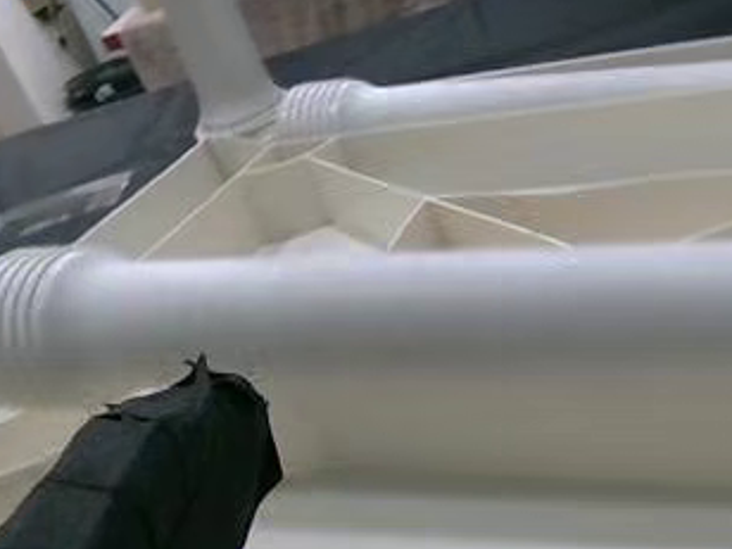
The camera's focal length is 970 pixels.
What's the camera-distance offset of the surface at (150,93) beyond the loose leg near (48,324), in cm? No need to be exact.
53cm
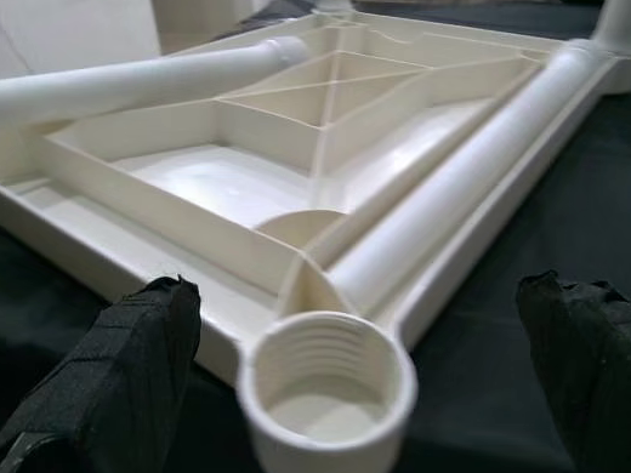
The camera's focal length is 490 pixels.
What's the camera-distance offset of the surface at (228,124) beyond the surface at (617,363), in cm? No need to be exact.
32cm
